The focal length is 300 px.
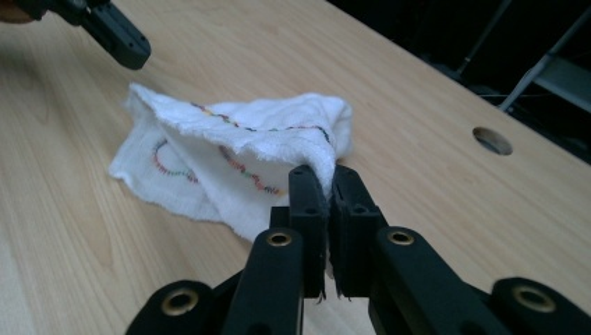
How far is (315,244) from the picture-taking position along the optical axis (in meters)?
0.08

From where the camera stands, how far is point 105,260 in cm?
18.1

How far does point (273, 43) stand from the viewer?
40.9cm

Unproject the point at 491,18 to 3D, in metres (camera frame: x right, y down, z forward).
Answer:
(1.155, -0.872, 1.768)

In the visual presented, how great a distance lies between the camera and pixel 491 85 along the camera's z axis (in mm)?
1901

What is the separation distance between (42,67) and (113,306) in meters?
0.25

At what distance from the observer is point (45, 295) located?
0.16 meters

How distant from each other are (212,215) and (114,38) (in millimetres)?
149

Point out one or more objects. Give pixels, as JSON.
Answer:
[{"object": "cloth", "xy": [244, 140]}]

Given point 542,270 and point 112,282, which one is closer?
point 112,282

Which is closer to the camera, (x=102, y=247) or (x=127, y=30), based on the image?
(x=102, y=247)

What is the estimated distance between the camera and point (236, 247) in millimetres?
203

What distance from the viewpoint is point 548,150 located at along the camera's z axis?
1.232 feet

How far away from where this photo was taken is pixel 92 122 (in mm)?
250

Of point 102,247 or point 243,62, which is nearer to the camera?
point 102,247

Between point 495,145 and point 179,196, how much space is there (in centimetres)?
35.7

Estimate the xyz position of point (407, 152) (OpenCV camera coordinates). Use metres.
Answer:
(0.116, -0.015, 0.311)

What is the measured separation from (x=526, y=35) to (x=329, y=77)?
1.83m
